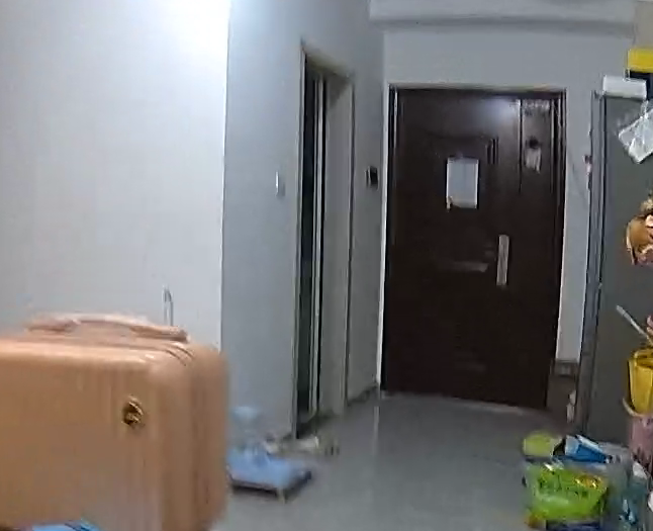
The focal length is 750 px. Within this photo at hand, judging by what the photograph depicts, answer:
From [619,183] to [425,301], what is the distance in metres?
2.18

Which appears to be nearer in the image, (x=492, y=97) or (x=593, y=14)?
(x=593, y=14)

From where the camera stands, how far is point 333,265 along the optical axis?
169.65 inches

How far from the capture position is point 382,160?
196.29 inches

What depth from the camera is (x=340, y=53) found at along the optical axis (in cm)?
426.0

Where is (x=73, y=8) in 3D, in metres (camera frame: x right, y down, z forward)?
(-1.124, -1.253, 3.251)

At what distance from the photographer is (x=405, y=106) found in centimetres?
499.1

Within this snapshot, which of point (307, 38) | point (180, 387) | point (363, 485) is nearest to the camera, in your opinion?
point (180, 387)

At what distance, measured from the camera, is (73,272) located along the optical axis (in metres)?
3.27

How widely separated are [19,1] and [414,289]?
9.874 ft

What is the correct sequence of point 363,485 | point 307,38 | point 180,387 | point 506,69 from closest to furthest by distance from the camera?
point 180,387 < point 363,485 < point 307,38 < point 506,69

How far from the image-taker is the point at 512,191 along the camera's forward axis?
476.5 cm

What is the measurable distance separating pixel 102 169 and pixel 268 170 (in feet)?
2.43

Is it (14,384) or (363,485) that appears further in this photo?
(363,485)

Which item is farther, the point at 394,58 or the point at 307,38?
the point at 394,58

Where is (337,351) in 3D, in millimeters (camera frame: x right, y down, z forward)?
(61, 500, 4381)

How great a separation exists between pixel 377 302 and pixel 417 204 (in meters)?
0.71

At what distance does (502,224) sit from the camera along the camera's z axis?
15.709ft

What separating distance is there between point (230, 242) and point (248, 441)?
905mm

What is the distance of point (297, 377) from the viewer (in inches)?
152.27

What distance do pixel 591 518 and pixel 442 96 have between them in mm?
3059

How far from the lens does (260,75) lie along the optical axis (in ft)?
10.92

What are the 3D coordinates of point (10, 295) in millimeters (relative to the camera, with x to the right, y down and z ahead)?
(-1499, 96, 3394)
